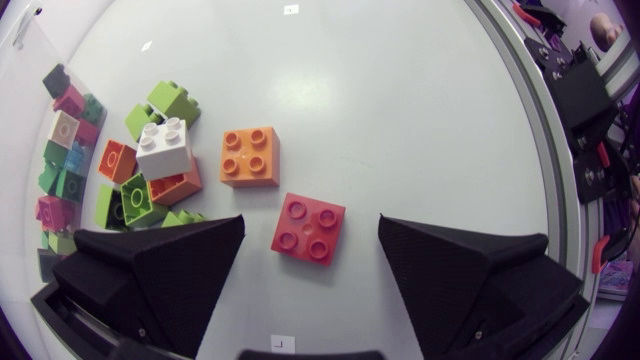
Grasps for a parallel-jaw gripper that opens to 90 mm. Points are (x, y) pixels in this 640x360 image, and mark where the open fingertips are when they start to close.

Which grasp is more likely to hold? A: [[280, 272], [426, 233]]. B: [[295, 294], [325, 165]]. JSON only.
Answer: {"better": "B", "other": "slips"}

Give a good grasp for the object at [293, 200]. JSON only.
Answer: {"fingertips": [[265, 217], [357, 241]]}

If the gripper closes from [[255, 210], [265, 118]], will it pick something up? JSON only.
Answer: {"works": true}

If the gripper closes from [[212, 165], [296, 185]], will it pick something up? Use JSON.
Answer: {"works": false, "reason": "blocked"}

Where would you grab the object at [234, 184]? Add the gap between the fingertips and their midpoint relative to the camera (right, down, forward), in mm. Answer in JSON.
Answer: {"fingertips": [[247, 203], [257, 124]], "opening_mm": 52, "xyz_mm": [-36, -1, 138]}

